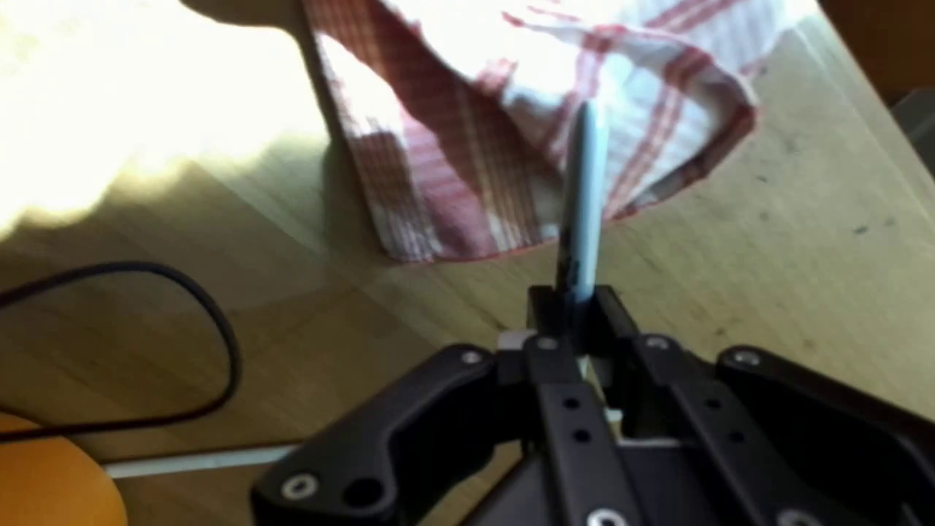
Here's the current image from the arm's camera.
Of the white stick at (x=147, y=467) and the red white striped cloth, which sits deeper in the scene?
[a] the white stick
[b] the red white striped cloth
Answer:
[a] the white stick
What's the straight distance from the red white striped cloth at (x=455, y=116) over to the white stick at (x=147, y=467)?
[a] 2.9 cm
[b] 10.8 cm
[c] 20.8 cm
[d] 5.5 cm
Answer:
[c] 20.8 cm
